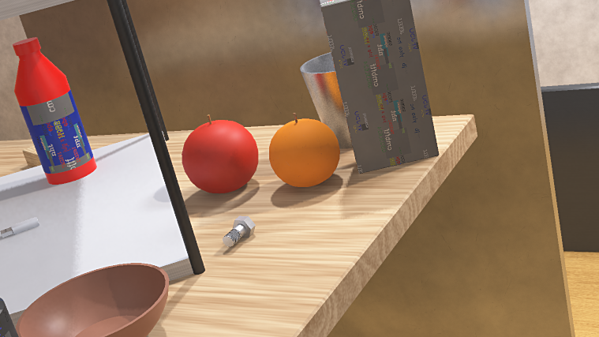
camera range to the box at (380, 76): 857 mm
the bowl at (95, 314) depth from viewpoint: 720 mm
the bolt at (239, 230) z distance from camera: 800 mm
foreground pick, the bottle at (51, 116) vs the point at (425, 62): the bottle at (51, 116)
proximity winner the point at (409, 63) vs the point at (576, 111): the point at (409, 63)
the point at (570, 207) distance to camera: 2108 mm
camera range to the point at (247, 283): 726 mm
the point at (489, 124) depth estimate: 1228 mm
